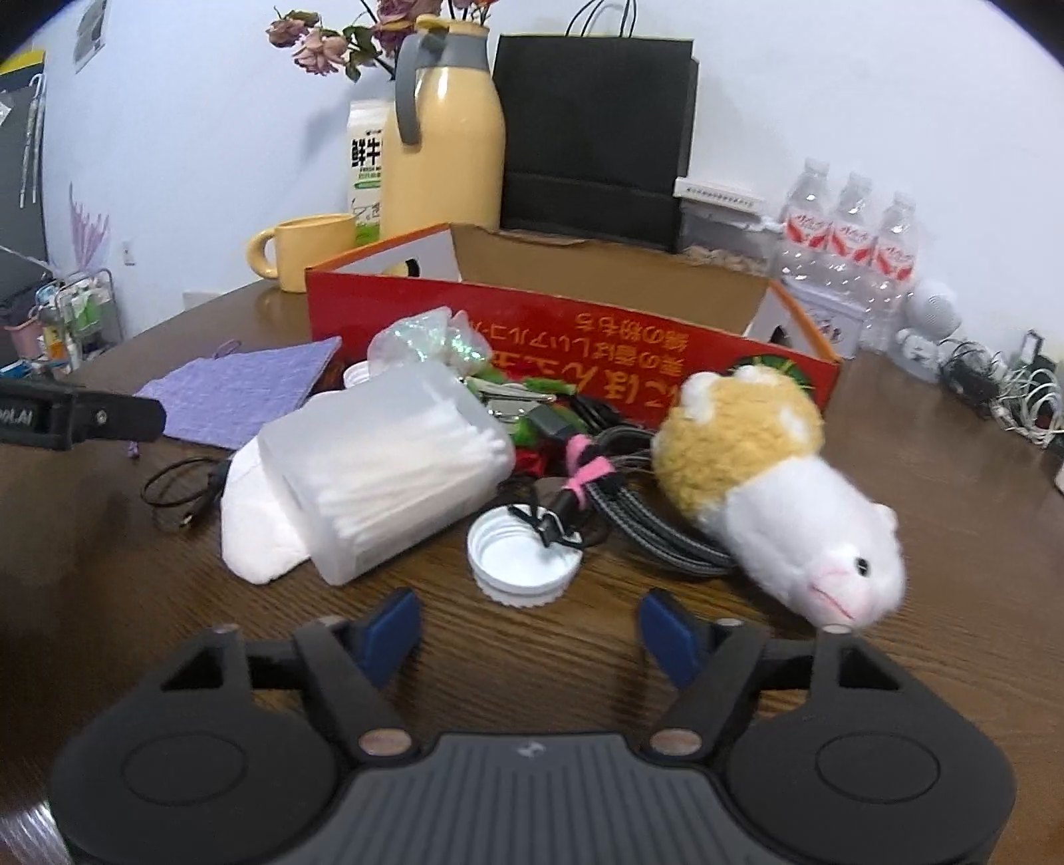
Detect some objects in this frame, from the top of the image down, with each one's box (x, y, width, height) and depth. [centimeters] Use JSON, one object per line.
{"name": "yellow thermos jug", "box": [380, 15, 125, 223], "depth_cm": 40.8}
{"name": "black paper bag", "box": [494, 36, 204, 215], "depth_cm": 46.6}
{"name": "milk carton", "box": [348, 100, 42, 146], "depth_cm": 49.3}
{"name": "clear plastic water bottle", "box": [774, 159, 57, 124], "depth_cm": 47.8}
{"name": "clear plastic water bottle", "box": [820, 173, 55, 129], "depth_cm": 48.2}
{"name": "clear plastic water bottle", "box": [860, 193, 58, 160], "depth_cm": 44.0}
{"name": "yellow mug", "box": [246, 214, 111, 79], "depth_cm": 43.7}
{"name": "red cardboard box", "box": [307, 226, 534, 199], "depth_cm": 24.3}
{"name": "purple cloth", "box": [136, 337, 204, 113], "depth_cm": 26.3}
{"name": "cotton swab container", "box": [259, 361, 256, 225], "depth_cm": 16.4}
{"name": "white plastic bottle cap", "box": [343, 361, 27, 28], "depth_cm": 27.5}
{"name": "hamster plush toy", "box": [652, 366, 253, 263], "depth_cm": 16.1}
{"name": "white plastic bottle cap", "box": [467, 506, 116, 101], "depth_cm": 17.0}

